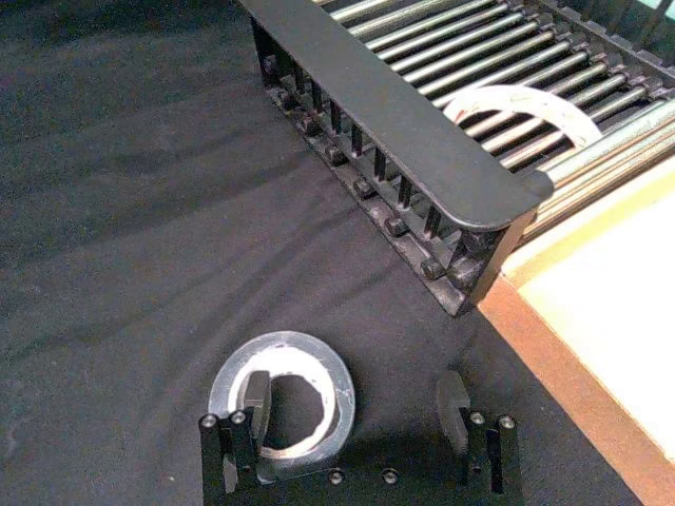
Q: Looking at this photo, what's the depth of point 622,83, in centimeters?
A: The camera is 28 centimeters from point 622,83.
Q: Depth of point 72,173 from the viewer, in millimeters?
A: Estimated at 272 millimeters.
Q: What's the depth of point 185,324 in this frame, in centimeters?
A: That's 21 centimeters.
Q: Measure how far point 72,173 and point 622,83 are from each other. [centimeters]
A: roughly 38 centimeters
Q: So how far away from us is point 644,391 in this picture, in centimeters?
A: Roughly 18 centimeters.
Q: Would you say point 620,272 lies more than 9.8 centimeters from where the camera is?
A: yes
